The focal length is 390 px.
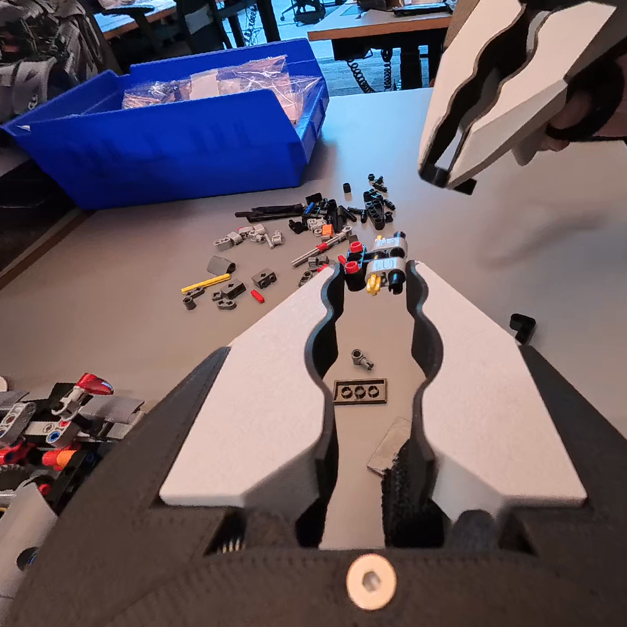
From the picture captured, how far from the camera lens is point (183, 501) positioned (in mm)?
67

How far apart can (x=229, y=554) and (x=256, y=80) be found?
574 mm

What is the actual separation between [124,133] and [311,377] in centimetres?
42.5

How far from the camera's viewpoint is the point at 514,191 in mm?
340

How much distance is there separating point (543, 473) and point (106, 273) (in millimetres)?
410

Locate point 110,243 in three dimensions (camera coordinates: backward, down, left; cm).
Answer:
(-44.0, -7.3, 20.0)

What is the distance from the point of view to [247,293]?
0.328 meters

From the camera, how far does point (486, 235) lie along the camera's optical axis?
308 mm

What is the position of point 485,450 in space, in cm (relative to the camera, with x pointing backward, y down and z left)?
(-6.6, 2.4, -3.1)

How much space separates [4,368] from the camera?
331 millimetres

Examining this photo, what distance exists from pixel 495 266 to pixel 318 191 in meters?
0.200

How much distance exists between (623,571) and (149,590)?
6.2 centimetres

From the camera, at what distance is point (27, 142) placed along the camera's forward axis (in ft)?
1.459

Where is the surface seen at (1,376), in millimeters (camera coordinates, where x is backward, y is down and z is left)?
(-327, 45, 220)

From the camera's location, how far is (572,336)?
0.221 meters

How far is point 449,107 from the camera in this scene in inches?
6.94

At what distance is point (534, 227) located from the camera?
0.300 metres
